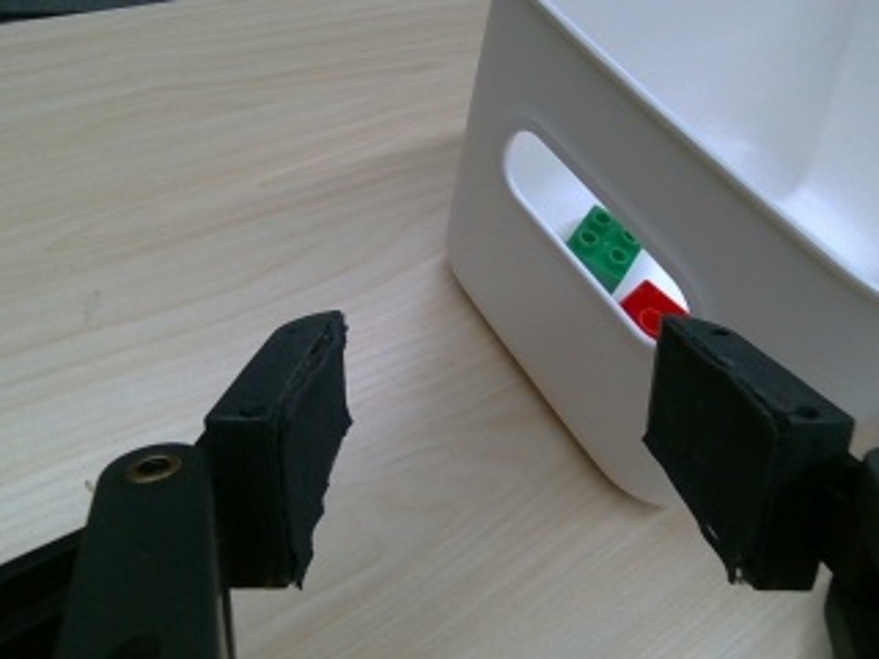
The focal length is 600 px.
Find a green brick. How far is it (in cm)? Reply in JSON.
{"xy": [605, 248], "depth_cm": 28.9}
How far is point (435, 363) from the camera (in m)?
0.264
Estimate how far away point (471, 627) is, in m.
0.208
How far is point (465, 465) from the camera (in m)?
0.241
